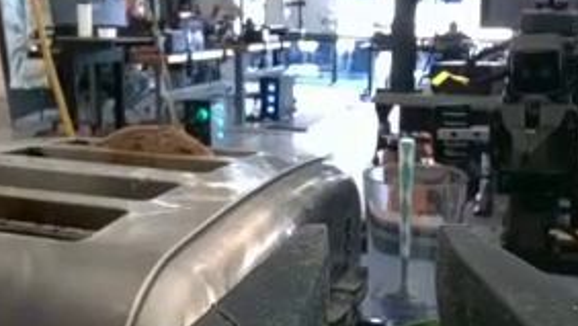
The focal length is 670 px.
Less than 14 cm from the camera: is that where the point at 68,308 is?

No

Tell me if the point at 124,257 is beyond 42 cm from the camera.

No

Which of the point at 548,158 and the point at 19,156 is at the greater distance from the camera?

The point at 548,158

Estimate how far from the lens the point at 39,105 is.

434.7 cm

